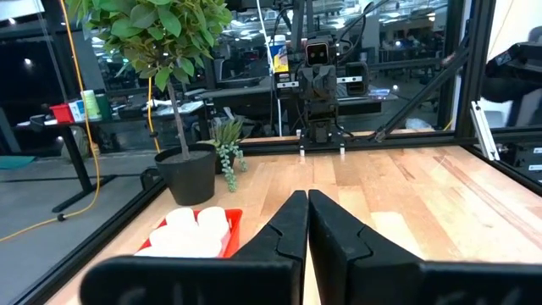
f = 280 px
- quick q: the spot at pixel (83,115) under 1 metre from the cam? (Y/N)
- N
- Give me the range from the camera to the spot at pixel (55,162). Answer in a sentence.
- The spot at pixel (55,162) has a depth from the camera of 3.68 metres.
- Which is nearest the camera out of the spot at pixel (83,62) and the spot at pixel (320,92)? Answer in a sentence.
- For the spot at pixel (83,62) versus the spot at pixel (320,92), closer to the camera is the spot at pixel (320,92).
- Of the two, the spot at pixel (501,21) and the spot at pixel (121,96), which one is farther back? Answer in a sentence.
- Between the spot at pixel (121,96) and the spot at pixel (501,21), the one that lies farther from the camera is the spot at pixel (121,96).
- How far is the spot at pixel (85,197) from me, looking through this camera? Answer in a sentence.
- From where the picture was taken, the spot at pixel (85,197) is about 2.55 metres away.
